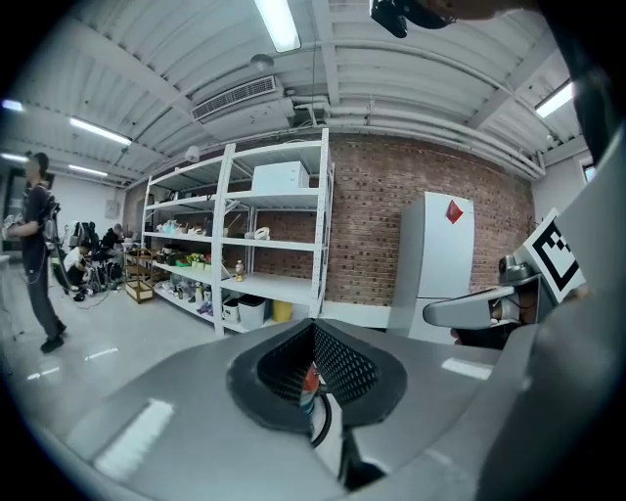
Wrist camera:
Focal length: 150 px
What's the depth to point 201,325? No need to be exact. Estimated at 136 centimetres.
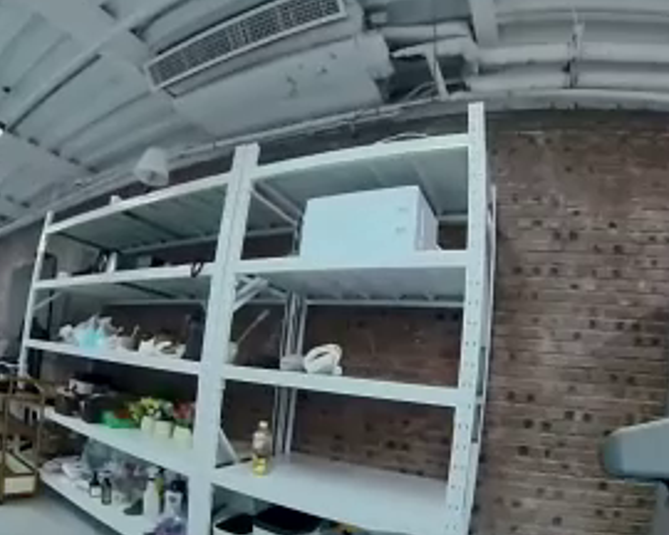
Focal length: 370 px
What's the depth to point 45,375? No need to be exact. Estimated at 297 centimetres.
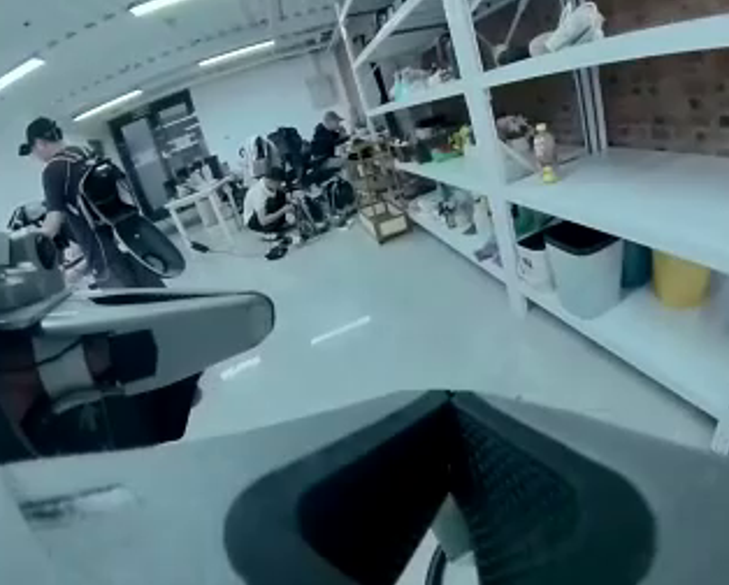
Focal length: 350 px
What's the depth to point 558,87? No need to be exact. Estimated at 133 centimetres.
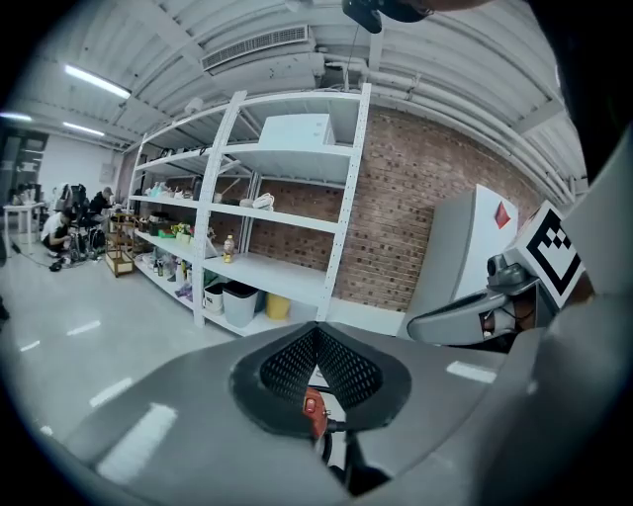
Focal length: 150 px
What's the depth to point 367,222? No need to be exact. Estimated at 135 centimetres.
